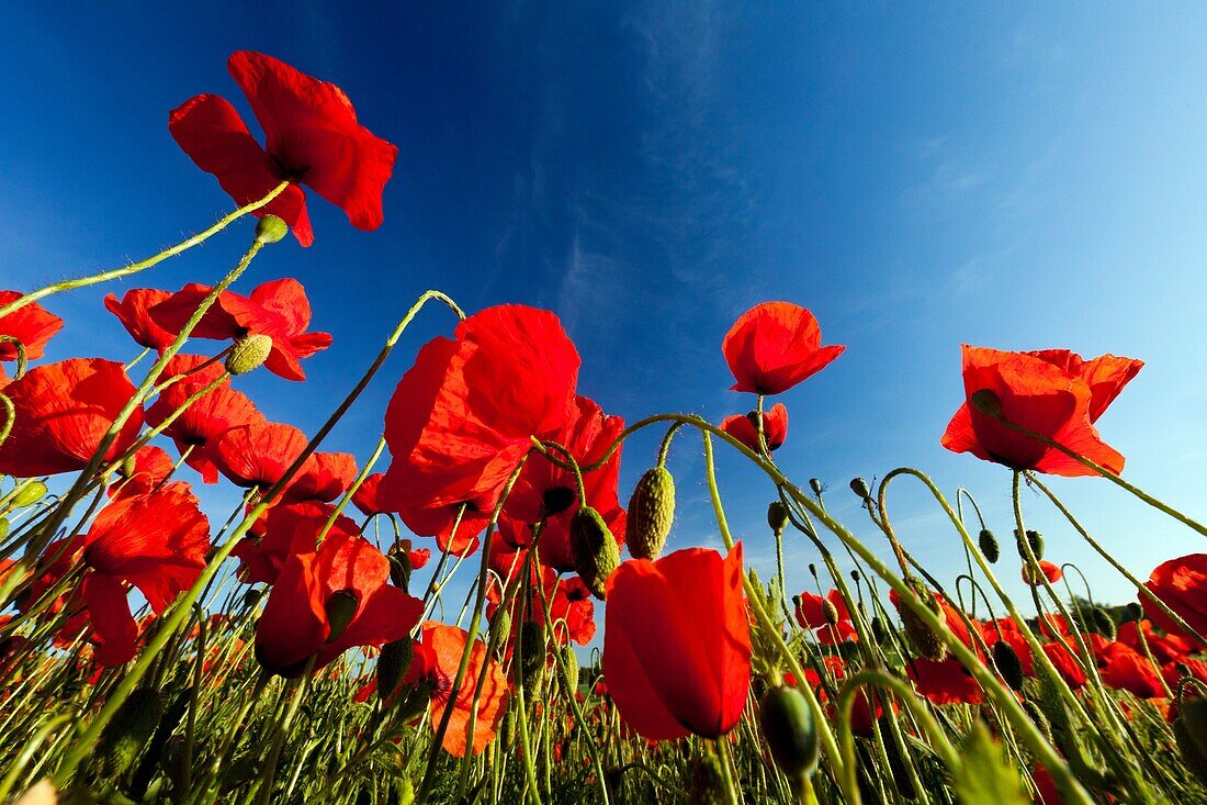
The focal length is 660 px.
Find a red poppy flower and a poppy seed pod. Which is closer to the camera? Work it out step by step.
Red poppy flower: at (475, 416), depth ≈ 19.8 cm
Poppy seed pod: at (789, 731), depth ≈ 12.4 cm
Compare the depths: 12.4 < 19.8
Closer: poppy seed pod
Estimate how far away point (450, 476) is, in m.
0.199
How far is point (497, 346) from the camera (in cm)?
20.1
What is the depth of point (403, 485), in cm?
19.4
